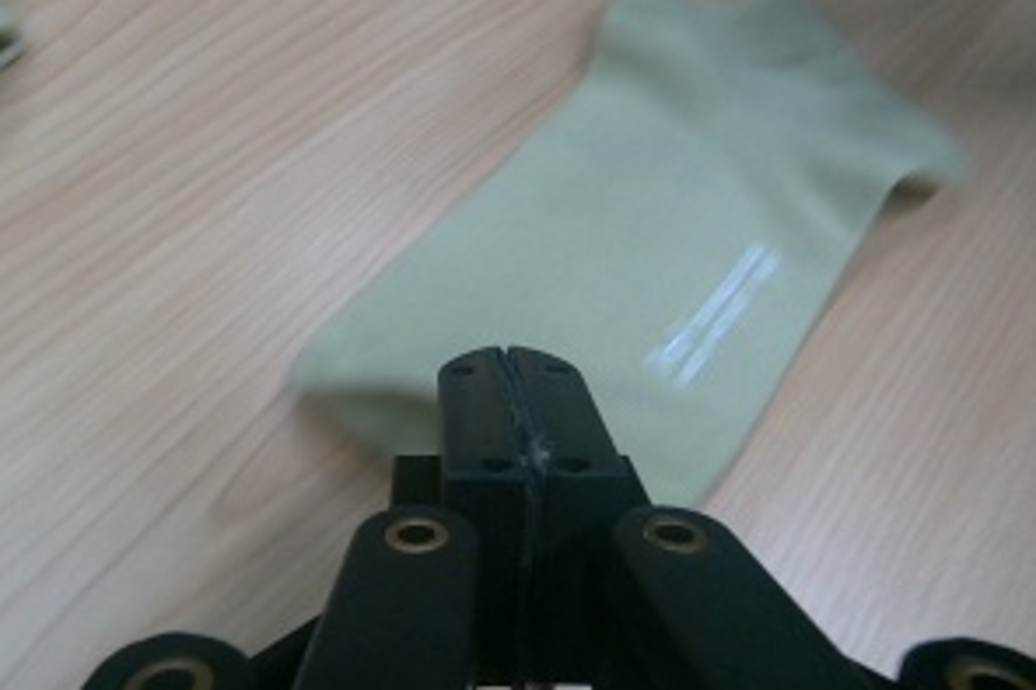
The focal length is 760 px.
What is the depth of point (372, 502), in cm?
13.9
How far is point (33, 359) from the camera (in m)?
0.145
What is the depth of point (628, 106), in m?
0.195
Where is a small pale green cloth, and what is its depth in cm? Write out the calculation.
Pixel: (645, 253)
Opposite edges: (510, 162), (773, 387)
Size in the image = √((773 − 510)² + (387 − 162)²) = 346 px
Actual size ≈ 7.9 cm
Distance = focal length × actual size / size in the image = 760 × 7.9 / 346 = 17.4 cm
